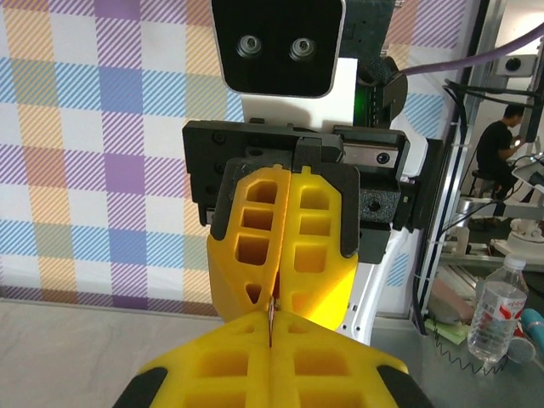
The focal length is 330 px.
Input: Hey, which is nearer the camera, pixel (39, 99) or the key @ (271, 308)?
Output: the key @ (271, 308)
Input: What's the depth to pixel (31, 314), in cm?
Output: ~70.5 centimeters
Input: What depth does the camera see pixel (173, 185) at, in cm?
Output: ~74.3 centimeters
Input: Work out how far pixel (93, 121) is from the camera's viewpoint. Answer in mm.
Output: ~703 millimeters
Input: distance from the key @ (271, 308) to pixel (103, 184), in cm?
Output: ~75.4 centimeters
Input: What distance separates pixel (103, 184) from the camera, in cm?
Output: ~74.4 centimeters
